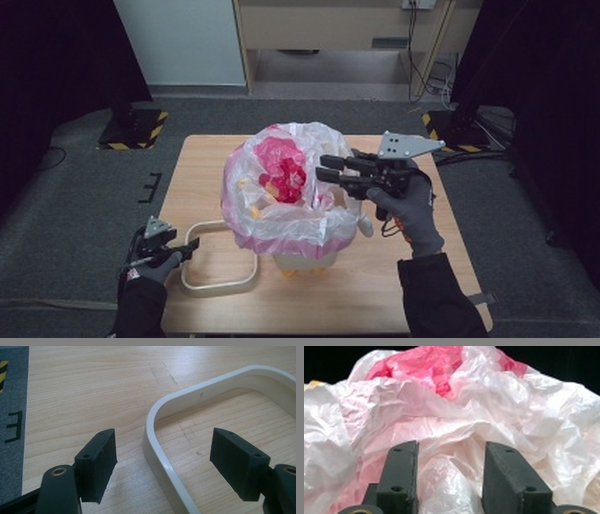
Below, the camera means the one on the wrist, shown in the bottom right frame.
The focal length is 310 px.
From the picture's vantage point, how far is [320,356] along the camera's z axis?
1.107 meters

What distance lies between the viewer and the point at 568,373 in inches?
57.16

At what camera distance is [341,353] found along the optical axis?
1.139 metres

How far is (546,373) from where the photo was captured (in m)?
1.552

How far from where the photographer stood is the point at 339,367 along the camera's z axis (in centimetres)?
115.5

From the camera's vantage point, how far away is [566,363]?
143.6 cm
